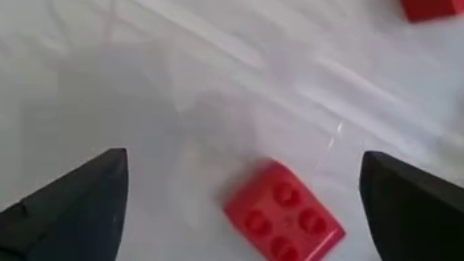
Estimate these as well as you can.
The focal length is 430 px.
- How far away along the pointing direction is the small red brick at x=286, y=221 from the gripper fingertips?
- ~0.053 m
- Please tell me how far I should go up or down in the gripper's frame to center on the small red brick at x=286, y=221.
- down 0.055 m
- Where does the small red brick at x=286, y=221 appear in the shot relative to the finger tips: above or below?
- below
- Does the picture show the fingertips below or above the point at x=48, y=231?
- above
